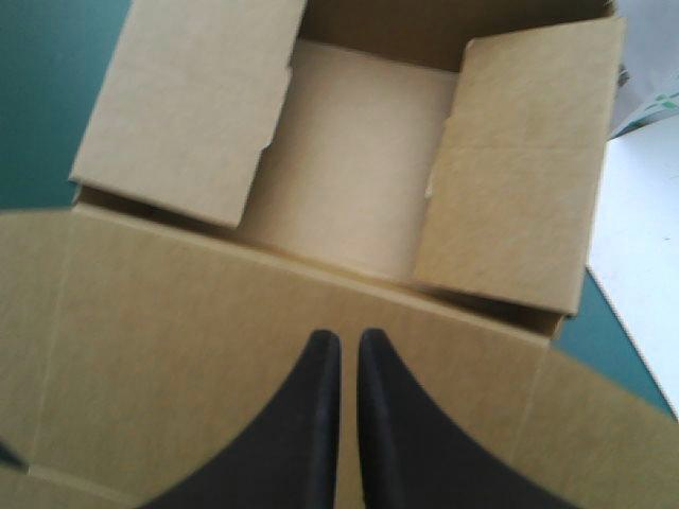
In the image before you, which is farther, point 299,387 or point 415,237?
point 415,237

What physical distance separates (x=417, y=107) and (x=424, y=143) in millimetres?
27

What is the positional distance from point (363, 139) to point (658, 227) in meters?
0.223

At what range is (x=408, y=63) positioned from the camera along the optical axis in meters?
0.367

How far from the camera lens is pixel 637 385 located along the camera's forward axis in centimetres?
35.6

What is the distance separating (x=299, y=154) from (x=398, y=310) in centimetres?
16.3

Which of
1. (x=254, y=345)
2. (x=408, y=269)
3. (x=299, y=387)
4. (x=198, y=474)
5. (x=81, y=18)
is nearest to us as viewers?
(x=198, y=474)

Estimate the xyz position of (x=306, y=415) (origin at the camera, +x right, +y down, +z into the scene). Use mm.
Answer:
(-5, 29, 83)

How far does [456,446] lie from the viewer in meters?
0.074

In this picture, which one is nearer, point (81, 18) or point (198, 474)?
point (198, 474)

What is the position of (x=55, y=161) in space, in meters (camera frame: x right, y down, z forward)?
(-0.230, -0.056, 0.430)

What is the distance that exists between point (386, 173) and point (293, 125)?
0.241 ft

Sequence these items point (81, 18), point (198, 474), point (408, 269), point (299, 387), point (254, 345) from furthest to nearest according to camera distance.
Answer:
point (81, 18), point (408, 269), point (254, 345), point (299, 387), point (198, 474)

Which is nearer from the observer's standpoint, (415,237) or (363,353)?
(363,353)

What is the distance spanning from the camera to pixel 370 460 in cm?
9.1

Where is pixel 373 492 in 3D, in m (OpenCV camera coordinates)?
(0.006, 0.042, 0.084)

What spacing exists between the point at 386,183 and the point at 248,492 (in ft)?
0.985

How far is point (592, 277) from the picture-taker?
0.374 metres

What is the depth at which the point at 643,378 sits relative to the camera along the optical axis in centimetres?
35.7

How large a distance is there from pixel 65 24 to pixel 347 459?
1.430 ft

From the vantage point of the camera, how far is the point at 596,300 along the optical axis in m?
0.371

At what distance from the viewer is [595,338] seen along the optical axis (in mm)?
366

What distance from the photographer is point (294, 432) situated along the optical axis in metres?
0.078
